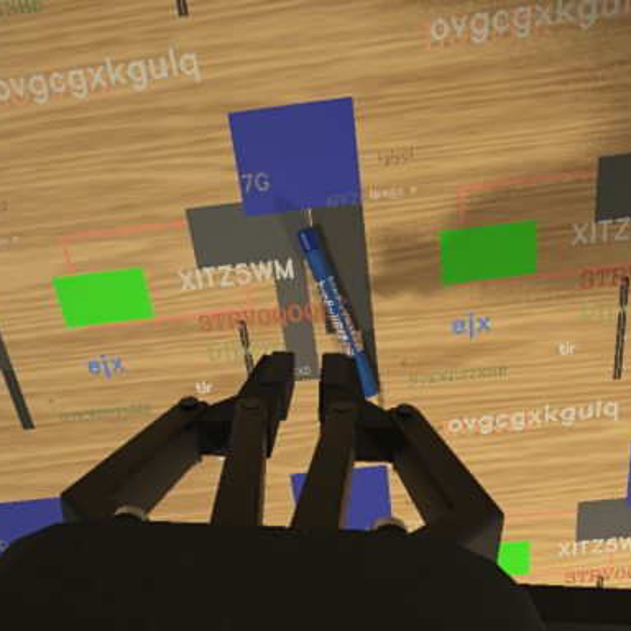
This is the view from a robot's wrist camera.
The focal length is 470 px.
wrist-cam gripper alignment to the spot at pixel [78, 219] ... 0.10 m to the left and 0.04 m up
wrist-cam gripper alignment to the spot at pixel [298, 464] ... 0.01 m to the left and 0.08 m down
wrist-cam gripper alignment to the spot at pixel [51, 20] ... 0.10 m to the left and 0.12 m up
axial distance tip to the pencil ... 0.06 m
